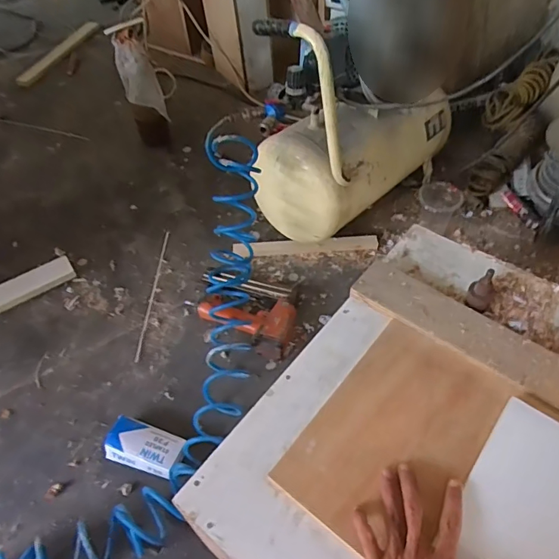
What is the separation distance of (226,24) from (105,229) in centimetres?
68.0

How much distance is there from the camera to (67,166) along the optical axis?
124.9 cm

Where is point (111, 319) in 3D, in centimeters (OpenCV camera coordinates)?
(-34.0, 8.1, 96.0)

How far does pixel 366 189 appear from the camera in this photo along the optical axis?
93.7 cm

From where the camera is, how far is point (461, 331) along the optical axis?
63.8 cm

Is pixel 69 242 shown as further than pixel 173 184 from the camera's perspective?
No

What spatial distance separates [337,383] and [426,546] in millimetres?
206

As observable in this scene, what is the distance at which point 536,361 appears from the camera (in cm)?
60.6

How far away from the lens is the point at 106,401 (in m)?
0.82

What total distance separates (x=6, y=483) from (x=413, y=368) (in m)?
0.68

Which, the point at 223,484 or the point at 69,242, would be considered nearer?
the point at 223,484

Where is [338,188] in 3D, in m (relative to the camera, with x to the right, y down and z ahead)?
(0.107, -0.166, 0.866)

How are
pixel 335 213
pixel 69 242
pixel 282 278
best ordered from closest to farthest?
pixel 335 213 < pixel 282 278 < pixel 69 242

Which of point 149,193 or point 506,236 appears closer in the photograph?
point 506,236

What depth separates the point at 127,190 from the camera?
3.910ft

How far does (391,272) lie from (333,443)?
268 millimetres

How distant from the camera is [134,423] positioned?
0.81m

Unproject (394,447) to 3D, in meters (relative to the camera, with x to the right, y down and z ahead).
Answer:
(0.133, 0.196, 0.552)

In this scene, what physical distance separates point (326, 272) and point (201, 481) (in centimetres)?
57.4

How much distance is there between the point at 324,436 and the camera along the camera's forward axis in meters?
0.57

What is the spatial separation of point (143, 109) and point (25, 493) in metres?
0.90

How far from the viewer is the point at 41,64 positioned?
60.01 inches

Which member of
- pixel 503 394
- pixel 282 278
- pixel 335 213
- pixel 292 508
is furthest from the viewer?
pixel 282 278
